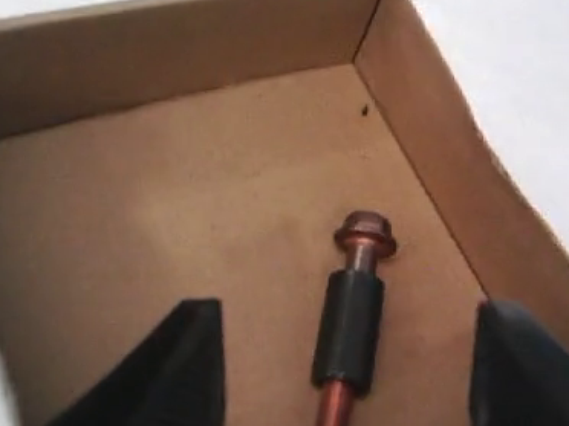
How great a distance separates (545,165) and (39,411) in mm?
195

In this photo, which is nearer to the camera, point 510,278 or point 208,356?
point 208,356

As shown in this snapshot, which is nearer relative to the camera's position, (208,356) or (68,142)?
(208,356)

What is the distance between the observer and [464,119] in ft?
0.80

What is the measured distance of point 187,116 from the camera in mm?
263

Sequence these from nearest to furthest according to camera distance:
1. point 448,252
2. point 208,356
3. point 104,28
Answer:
point 208,356, point 104,28, point 448,252

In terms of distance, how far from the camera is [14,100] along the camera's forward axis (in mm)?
234

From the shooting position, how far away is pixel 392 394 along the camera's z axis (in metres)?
0.24

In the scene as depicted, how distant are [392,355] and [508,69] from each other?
134mm

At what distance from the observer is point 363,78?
288mm

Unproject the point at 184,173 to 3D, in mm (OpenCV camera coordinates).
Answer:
(-33, -13, 253)

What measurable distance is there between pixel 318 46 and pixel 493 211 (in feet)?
0.29

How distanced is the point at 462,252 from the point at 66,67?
0.14m

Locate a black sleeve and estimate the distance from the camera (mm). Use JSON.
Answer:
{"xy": [351, 330], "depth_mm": 229}

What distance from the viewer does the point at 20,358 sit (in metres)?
0.22

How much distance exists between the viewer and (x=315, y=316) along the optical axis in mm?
243

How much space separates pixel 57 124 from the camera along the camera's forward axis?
0.25 m

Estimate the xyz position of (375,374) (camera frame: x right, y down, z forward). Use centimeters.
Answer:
(2.8, 5.0, 23.8)
